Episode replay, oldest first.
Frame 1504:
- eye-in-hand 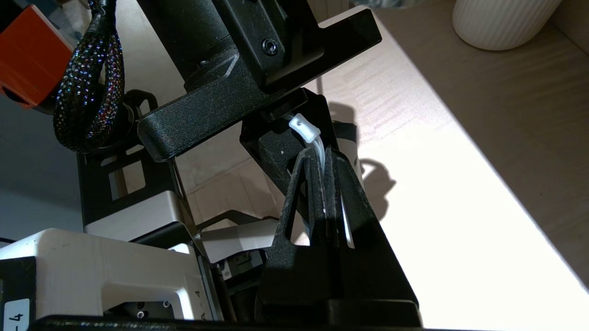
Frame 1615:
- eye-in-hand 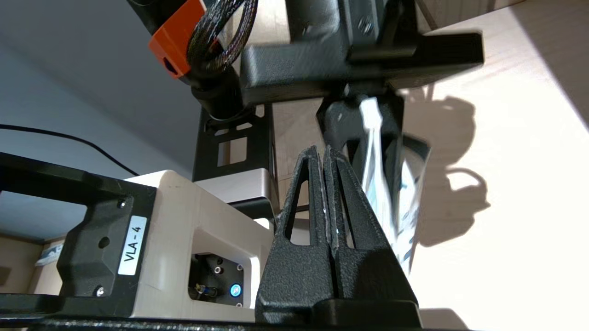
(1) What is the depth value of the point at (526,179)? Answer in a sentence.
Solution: The camera is 26 cm from the point at (526,179).
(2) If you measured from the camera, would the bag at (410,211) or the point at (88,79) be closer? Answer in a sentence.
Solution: The bag at (410,211) sits closer.
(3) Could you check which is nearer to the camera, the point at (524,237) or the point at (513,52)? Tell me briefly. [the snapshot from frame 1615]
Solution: The point at (524,237).
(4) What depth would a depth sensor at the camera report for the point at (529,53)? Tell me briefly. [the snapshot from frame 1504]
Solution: Looks like 32 cm.
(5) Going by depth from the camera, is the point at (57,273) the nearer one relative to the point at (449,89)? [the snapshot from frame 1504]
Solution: yes
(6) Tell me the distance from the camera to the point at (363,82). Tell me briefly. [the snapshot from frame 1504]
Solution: Approximately 35 cm.
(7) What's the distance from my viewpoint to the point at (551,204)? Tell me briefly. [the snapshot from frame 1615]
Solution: Somewhere near 24 cm.
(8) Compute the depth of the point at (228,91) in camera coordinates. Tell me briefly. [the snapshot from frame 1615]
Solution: Roughly 52 cm.
